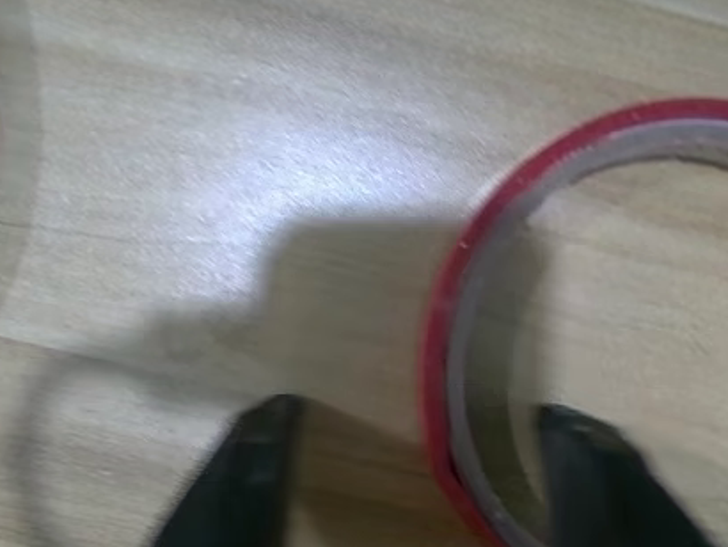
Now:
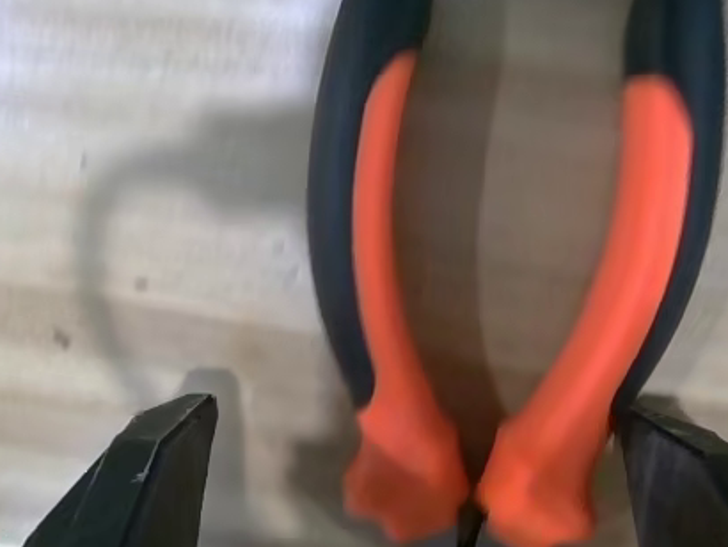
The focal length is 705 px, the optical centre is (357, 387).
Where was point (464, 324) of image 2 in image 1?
out of view
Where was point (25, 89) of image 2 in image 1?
out of view
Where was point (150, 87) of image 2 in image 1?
out of view
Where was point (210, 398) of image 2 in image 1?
out of view
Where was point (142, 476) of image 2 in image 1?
on the gripper
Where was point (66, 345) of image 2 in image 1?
out of view
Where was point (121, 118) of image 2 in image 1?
out of view
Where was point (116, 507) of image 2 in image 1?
on the gripper
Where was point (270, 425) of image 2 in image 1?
out of view
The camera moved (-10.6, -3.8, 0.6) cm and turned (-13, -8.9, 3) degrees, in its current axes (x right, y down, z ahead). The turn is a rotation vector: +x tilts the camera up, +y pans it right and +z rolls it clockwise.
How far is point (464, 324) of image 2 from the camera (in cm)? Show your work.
Same point in image 1: out of view, so can't triangulate
Depth by eye ≈ 12.0 cm
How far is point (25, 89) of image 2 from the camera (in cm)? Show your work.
Same point in image 1: out of view, so can't triangulate
Depth by eye ≈ 11.6 cm
